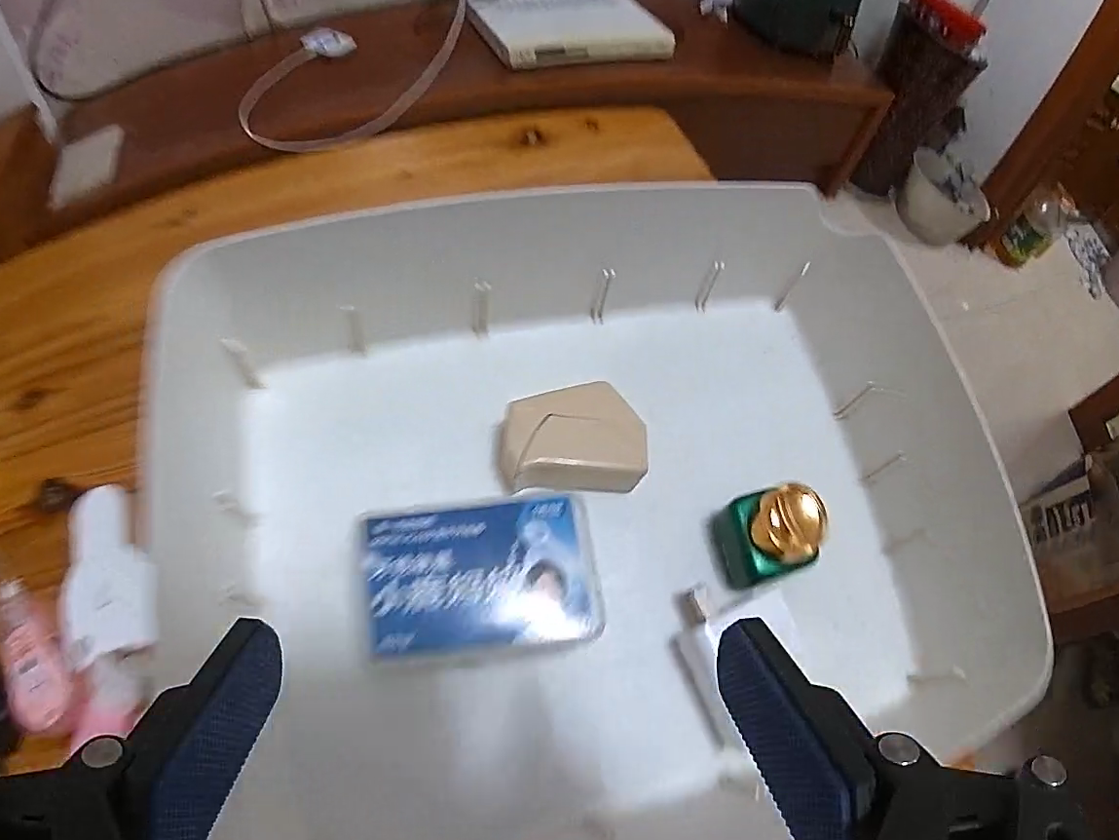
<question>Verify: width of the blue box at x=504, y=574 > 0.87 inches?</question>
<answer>Yes</answer>
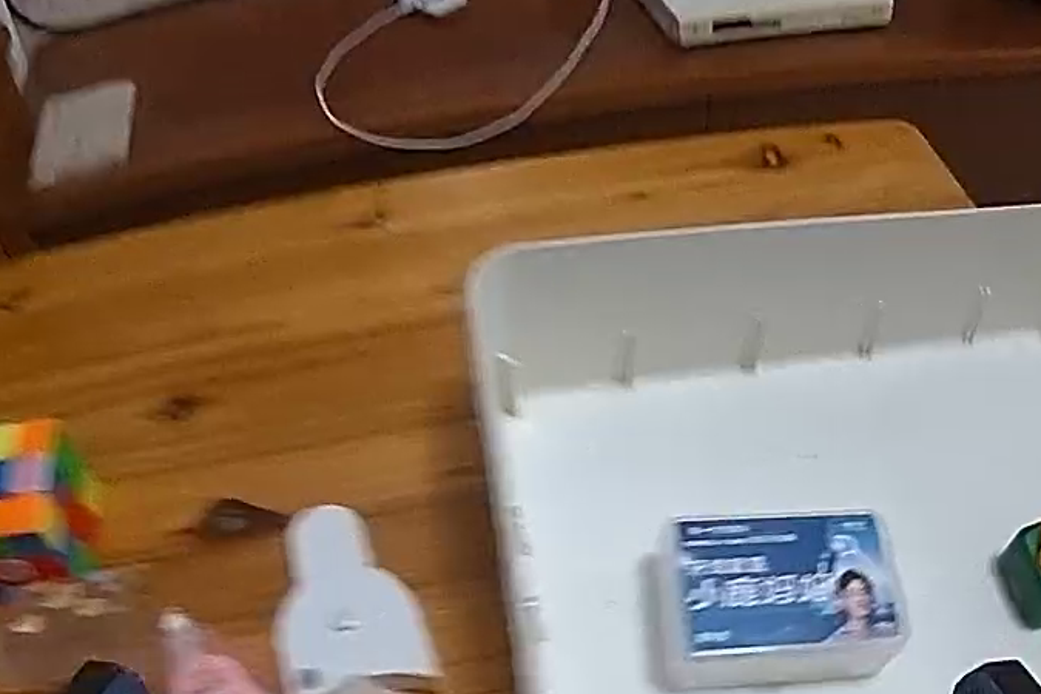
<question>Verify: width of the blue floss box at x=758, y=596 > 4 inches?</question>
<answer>No</answer>
